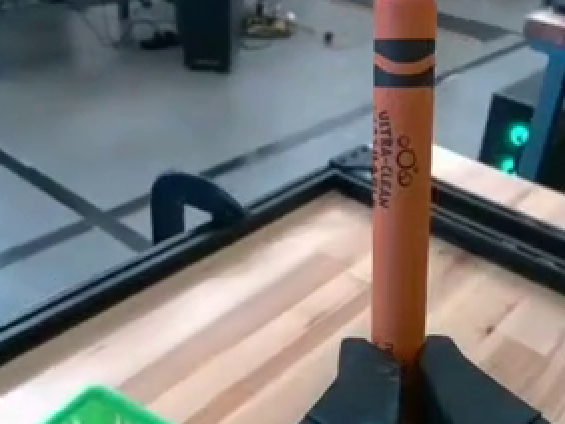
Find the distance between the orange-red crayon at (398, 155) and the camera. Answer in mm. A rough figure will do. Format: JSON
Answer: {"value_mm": 91}
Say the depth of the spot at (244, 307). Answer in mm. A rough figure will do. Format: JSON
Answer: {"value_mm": 510}
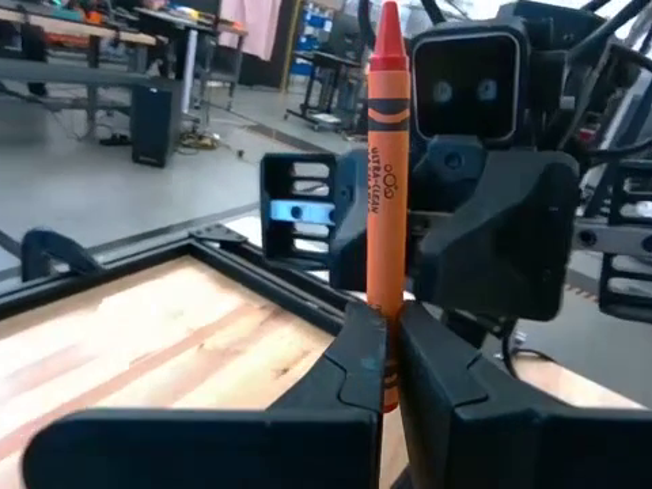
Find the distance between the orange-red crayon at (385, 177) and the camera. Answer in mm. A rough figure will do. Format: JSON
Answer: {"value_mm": 88}
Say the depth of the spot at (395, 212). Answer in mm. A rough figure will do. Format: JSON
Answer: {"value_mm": 90}
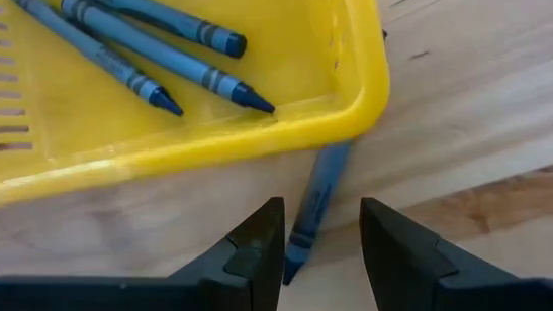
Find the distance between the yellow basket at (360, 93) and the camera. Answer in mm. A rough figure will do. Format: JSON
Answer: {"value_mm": 52}
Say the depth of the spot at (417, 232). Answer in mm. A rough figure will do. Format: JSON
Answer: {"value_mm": 75}
